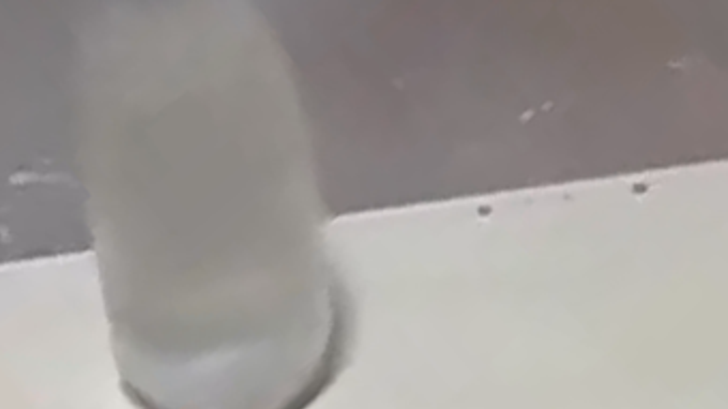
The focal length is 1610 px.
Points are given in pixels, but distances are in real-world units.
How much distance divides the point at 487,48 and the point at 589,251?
20.1 centimetres

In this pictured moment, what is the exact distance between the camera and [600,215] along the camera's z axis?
2.112ft

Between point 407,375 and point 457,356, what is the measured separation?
22 mm

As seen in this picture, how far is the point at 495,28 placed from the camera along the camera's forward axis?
32.44 inches

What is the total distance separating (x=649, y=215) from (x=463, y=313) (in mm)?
88

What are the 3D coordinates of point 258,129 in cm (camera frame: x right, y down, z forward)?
(-3.3, -2.4, 51.7)

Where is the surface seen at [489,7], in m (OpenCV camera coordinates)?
(0.065, -0.103, 0.839)

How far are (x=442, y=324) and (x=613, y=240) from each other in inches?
3.15

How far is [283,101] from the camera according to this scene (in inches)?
20.55

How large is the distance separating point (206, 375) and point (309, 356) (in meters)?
0.036

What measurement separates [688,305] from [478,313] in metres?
0.084

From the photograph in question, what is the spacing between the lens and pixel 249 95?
0.508 m

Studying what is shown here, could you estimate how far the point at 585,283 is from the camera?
2.074 feet

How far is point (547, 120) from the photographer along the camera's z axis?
30.63 inches

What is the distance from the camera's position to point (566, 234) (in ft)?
2.100

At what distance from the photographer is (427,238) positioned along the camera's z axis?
63.0 cm

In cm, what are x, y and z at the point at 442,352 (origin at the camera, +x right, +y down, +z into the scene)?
(3.0, 5.6, 61.1)

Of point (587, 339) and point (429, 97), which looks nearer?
point (587, 339)

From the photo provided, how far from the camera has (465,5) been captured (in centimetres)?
83.9
